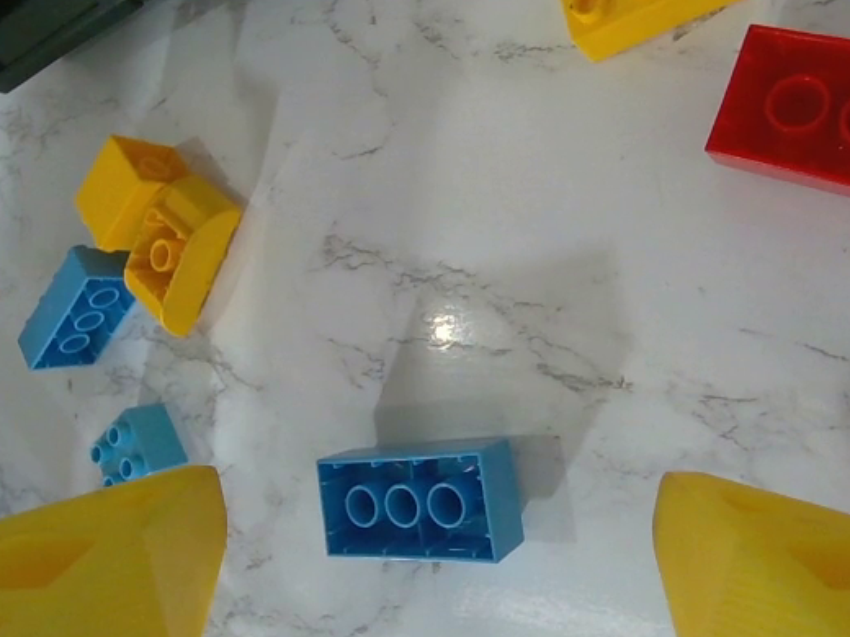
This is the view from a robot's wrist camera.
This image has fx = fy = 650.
Imagine wiping the image blank with a sideways stroke beginning at the right border. Does the red lego at (837,115) vanish ahead of the centre point? Answer: Yes
If a robot cleared objects in order of distance from the camera, nearest first, would the red lego at (837,115) be cleared before the blue brick at (139,445)? Answer: Yes
After turning the printed photo 360 degrees, which side of the blue brick at (139,445) is the red lego at (837,115) on, left or right? Answer: Right
For someone standing across from the camera and looking straight back at it, is the blue brick at (139,445) to the left or right of the blue lego at (427,502)? Answer: Right
